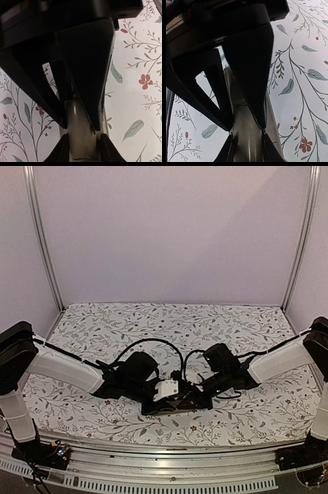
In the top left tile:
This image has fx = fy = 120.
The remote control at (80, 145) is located 1.0 cm from the end effector's fingertips.
